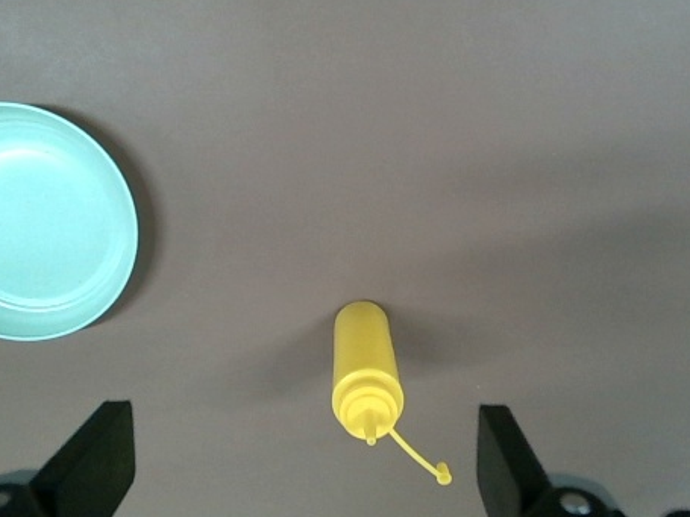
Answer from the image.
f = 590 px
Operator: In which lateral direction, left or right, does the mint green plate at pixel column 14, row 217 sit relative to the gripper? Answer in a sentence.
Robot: With the gripper as reference, the mint green plate at pixel column 14, row 217 sits to the left.
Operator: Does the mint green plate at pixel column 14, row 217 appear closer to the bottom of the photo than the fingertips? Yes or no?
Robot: No.
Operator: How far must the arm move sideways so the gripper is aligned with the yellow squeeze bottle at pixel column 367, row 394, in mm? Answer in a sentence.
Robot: The sideways correction needed to align the end effector with the yellow squeeze bottle at pixel column 367, row 394 is 25 millimeters right.
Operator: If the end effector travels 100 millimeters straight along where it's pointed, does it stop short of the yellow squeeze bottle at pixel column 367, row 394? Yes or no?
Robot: yes
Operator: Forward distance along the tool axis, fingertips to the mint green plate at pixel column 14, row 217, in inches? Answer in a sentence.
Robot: Looking down the gripper's axis, the fingertips are behind the mint green plate at pixel column 14, row 217 by 13 inches.
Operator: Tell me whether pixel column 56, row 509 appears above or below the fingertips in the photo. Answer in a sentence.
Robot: Pixel column 56, row 509 appears below the fingertips in the photo.
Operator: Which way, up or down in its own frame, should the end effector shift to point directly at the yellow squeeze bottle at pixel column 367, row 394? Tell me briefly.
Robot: Go down.
